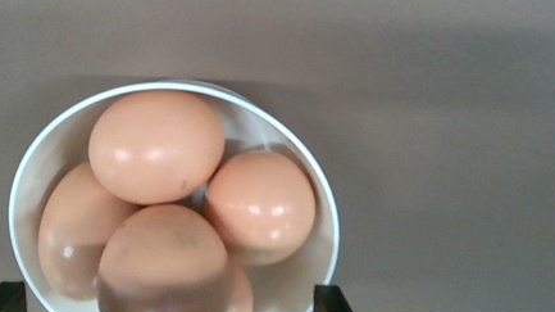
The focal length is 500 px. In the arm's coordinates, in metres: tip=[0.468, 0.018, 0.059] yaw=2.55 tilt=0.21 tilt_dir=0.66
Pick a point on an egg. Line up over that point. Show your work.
Egg: pixel (157, 141)
Going straight down, the gripper lands at: (174, 295)
Gap right in the image ≈ -0.005 m
Gap up in the image ≈ 0.049 m
Image right, in the arm's axes = (cos(yaw), sin(yaw)) = (cos(2.55), sin(2.55)) = (-0.830, 0.558)
Image up, in the arm's axes = (-sin(yaw), cos(yaw)) = (-0.558, -0.830)
Move = gap right * image right + gap up * image up = -0.005 * (-0.830, 0.558) + 0.049 * (-0.558, -0.830) = (-0.023, -0.043) m
New position = tip + move = (0.468, 0.018) + (-0.023, -0.043) = (0.445, -0.025) m
Distance to move = sqrt((-0.023)^2 + (-0.043)^2) = 0.049 m
Lined up before moving (within 0.02 m)? 0.049 >= 0.02, so no
